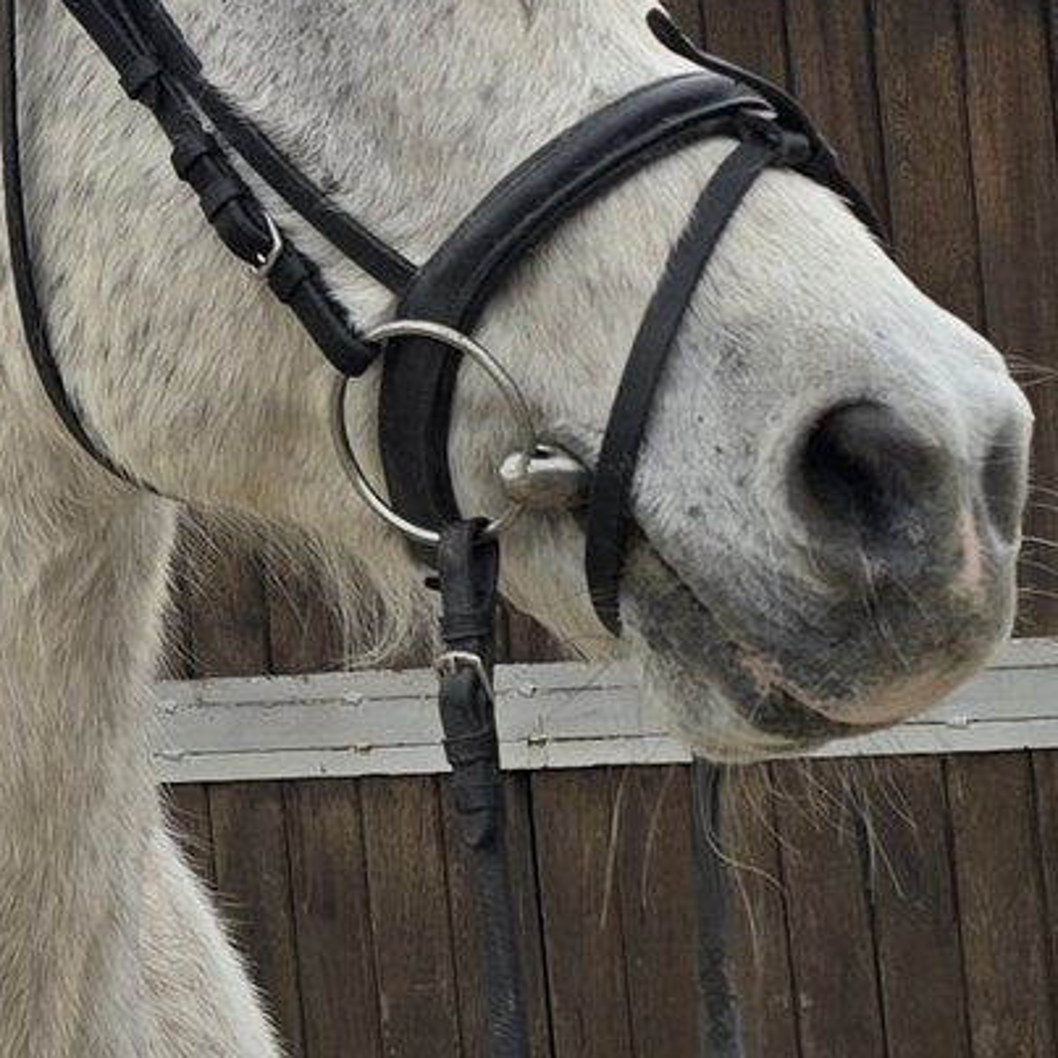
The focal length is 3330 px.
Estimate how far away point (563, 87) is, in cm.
131.7
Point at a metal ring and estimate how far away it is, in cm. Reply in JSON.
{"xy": [463, 353], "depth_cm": 130.9}
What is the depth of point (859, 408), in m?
1.241
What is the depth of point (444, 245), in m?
1.315
